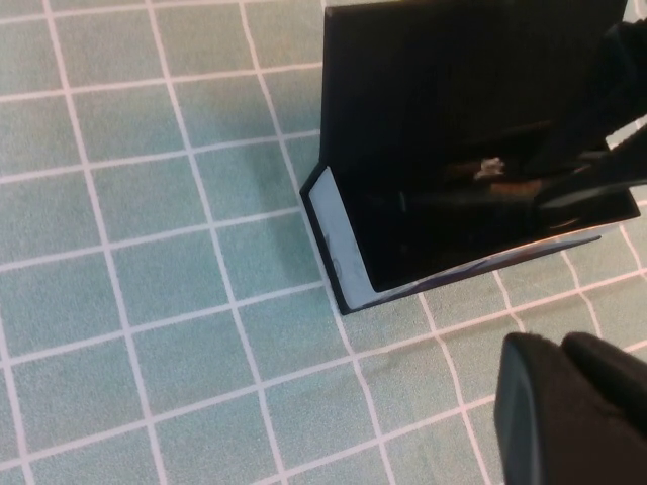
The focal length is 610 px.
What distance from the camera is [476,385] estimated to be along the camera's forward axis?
308mm

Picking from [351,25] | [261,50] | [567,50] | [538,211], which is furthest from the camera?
[261,50]

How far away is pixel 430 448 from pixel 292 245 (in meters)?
0.118

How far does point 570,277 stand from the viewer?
34.6cm

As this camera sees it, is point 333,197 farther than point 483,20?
Yes

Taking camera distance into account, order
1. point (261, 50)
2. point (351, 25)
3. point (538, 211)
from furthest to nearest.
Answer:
point (261, 50) > point (538, 211) > point (351, 25)

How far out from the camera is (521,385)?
99mm

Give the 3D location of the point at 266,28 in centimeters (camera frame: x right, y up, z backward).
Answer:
(-3.0, 12.5, -34.3)

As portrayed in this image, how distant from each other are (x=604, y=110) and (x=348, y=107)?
0.320 feet

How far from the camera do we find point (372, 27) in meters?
0.231

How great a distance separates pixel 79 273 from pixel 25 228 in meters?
0.031

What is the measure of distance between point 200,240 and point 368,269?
83mm

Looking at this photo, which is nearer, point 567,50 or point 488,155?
point 567,50

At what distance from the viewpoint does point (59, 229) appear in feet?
0.904

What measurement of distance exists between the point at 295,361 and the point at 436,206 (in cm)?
9.9

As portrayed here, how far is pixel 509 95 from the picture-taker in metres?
0.283

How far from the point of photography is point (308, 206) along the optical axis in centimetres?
31.0

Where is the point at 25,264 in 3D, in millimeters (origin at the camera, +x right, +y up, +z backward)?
(-127, -6, -267)

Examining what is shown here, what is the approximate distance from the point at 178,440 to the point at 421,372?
119mm

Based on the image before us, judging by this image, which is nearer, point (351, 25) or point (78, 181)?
point (351, 25)

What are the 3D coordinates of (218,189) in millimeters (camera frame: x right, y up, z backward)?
(-50, 31, -304)

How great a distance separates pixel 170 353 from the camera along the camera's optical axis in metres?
0.271

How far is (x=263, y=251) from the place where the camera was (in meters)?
0.300
